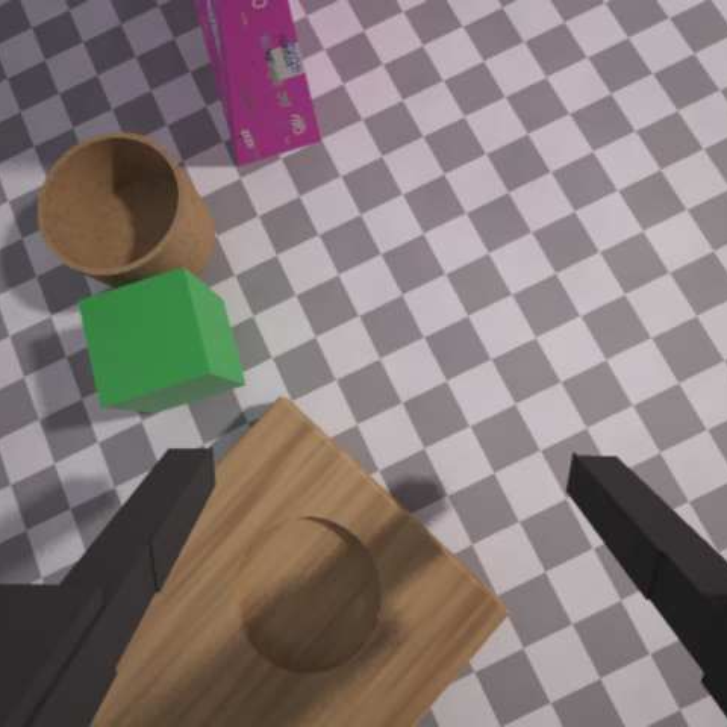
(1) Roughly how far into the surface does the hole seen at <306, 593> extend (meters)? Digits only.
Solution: 0.005
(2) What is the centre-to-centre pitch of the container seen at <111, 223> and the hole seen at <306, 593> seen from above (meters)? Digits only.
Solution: 0.139
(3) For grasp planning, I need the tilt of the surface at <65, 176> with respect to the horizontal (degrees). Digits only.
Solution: 89
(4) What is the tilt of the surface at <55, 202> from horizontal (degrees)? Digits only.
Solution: 90
